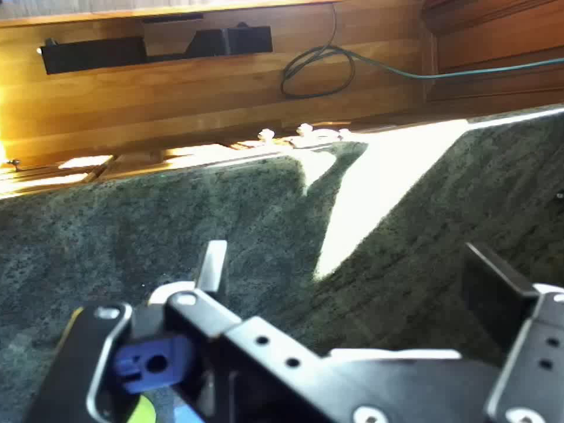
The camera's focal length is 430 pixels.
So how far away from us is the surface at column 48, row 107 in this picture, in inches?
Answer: 49.5 inches
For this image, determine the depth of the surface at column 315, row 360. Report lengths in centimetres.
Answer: 8.6 centimetres
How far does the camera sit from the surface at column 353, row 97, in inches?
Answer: 58.2 inches
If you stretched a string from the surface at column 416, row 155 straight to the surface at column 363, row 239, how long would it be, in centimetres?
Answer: 12.6 centimetres
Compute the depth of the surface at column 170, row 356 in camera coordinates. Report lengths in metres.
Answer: 0.113 metres
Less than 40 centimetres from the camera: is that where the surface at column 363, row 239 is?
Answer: no
